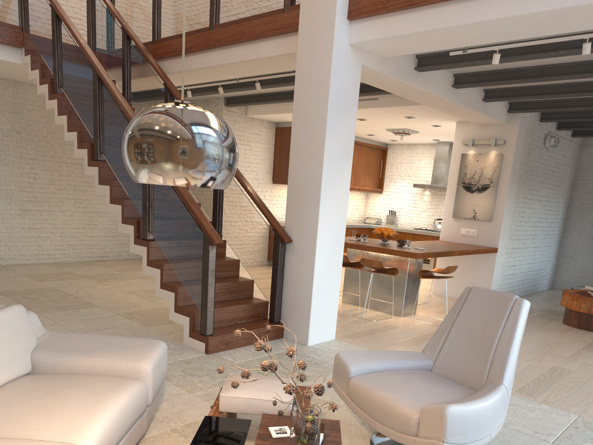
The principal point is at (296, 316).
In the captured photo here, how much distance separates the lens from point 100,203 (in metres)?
9.22

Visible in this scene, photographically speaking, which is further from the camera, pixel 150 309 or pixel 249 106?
pixel 249 106

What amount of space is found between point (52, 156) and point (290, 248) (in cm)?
557

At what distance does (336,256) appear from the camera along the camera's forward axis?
17.0 feet

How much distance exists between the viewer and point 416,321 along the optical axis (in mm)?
6608

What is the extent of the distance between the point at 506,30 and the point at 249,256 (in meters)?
3.09

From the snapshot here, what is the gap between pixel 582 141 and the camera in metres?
9.80

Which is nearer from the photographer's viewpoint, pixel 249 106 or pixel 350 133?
pixel 350 133

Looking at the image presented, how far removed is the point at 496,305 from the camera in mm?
3155

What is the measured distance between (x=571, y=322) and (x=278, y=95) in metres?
5.57

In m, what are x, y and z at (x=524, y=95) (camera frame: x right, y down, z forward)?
(2.92, -2.83, 6.46)

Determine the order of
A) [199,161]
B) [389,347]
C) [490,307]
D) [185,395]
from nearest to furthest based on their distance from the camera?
[199,161] < [490,307] < [185,395] < [389,347]

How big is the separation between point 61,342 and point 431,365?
7.77ft

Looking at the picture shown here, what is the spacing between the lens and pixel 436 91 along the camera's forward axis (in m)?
5.91

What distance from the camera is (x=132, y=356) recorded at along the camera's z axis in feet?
9.77

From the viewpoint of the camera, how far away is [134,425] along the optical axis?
2.80 meters

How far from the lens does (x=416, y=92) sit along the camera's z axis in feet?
19.3

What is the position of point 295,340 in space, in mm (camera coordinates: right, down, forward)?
(-15, 247, 5260)

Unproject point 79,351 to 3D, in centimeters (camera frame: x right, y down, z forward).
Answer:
(-129, 21, 299)

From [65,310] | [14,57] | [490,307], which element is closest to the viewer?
[490,307]

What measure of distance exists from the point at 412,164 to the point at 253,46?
7.00 m

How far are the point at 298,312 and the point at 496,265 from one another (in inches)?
168

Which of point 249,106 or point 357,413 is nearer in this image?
point 357,413
